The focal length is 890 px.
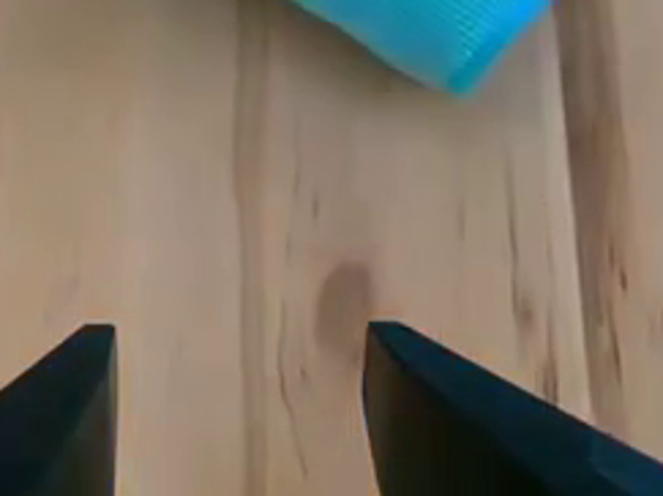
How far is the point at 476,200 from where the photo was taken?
0.880 feet

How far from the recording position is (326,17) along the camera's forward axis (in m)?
0.27

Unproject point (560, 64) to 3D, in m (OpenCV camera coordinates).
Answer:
(0.066, -0.055, 0.279)

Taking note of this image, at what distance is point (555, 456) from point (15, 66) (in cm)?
24.4

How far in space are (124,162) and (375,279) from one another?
0.08 m

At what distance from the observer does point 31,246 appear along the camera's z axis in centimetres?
26.0

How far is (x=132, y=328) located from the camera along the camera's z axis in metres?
0.26

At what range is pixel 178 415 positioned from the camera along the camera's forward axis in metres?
0.25

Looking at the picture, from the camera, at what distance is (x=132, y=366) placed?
0.25m

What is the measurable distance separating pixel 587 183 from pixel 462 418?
0.20m

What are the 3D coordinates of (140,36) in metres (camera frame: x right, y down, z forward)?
(-0.062, -0.068, 0.277)

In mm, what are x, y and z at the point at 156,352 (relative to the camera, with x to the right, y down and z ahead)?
(-51, 31, 255)

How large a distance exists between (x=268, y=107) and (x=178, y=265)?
56 mm

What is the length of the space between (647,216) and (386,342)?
0.19 metres

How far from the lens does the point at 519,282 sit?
0.26m

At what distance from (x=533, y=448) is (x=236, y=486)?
184mm

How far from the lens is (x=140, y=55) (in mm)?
275

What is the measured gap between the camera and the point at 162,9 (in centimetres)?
27.9
